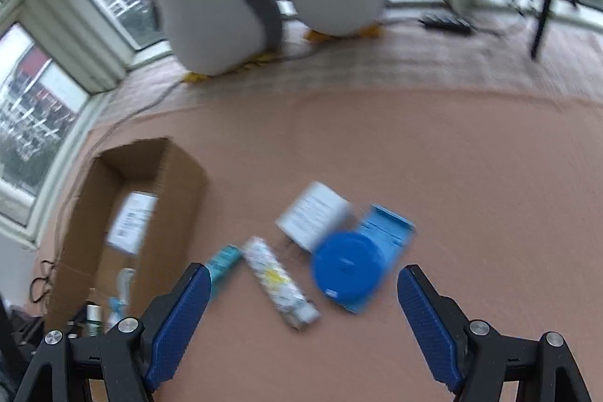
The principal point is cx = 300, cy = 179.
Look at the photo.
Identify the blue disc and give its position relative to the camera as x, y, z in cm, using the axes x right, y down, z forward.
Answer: (3.2, 5.0, 19.2)
